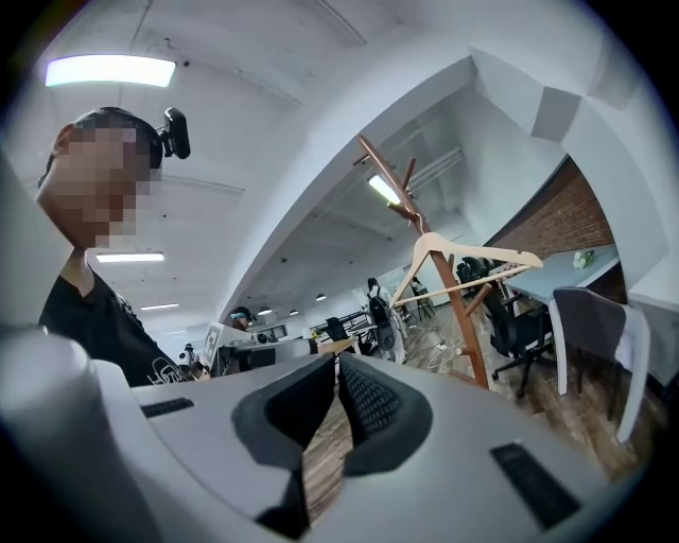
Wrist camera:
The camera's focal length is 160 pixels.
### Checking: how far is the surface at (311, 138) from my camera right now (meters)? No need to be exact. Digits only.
1.13

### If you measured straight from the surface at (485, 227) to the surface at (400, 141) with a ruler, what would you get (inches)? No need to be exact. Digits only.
113

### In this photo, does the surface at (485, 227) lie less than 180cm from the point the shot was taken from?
No.

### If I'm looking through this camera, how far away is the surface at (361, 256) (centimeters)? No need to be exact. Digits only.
540

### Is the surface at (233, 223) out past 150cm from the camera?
Yes.

